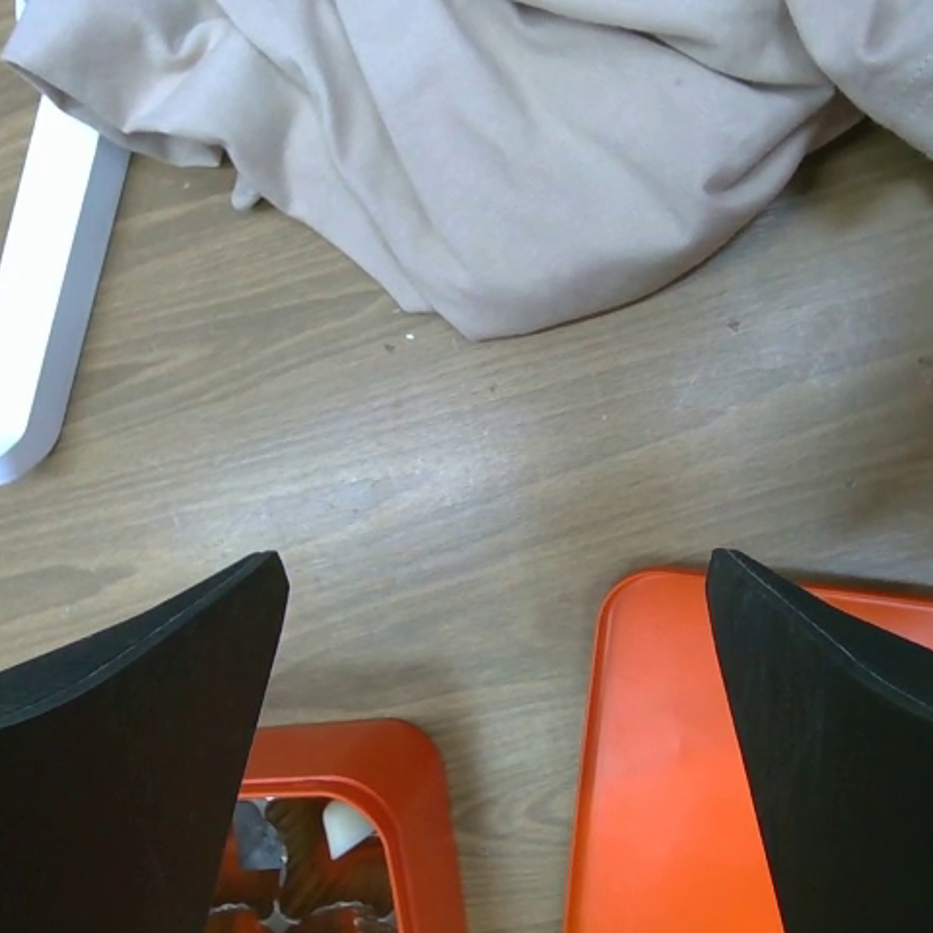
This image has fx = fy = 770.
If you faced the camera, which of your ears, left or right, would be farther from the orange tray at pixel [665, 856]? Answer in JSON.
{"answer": "right"}

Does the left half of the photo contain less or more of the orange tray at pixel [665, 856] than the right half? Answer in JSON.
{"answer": "less"}

